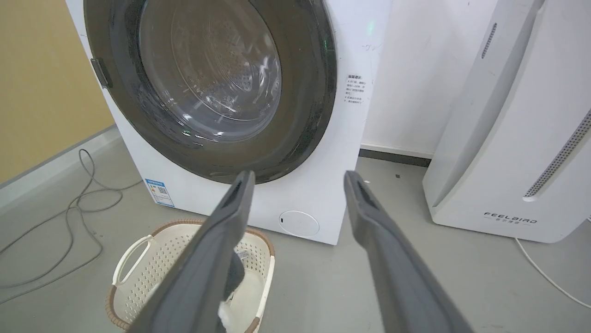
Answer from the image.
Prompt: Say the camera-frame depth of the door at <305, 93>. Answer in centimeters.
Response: 36.9

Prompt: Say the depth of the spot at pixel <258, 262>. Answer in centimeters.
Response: 53.5

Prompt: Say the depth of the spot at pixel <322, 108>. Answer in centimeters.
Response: 37.0

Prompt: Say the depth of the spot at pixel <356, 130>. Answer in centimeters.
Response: 41.7

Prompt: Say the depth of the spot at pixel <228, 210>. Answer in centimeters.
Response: 8.5

